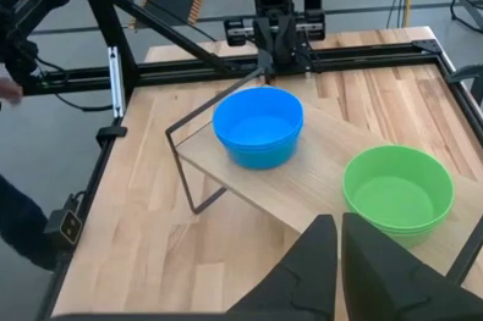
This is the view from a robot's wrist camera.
Prompt: How much approach distance remains between the fingertips and the green bowl at pixel (398,186)? (Unit: mm) Reply in plain English.
Response: It's 343 mm.

Prompt: You're trying to reach the green bowl at pixel (398,186). Move left or right? Reply in plain English.
Response: Right, no doubt.

